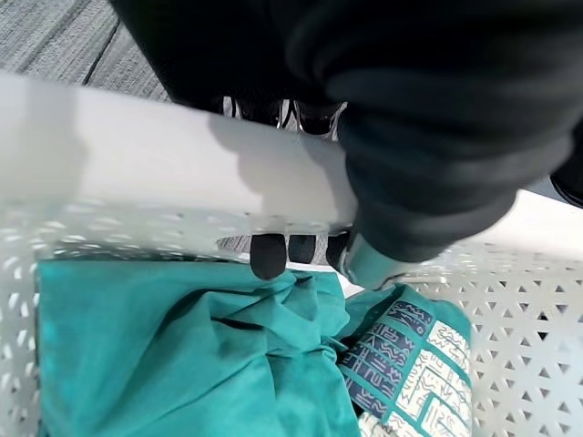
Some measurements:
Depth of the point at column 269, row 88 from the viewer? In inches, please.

Approx. 2.8 in.

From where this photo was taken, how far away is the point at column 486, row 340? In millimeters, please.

Approx. 214 mm.

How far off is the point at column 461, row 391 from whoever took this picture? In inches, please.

Approx. 7.8 in.

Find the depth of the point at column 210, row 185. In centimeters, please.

Approx. 6.9 cm.

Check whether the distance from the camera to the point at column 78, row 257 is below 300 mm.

Yes.

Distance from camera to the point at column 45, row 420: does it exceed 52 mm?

Yes.

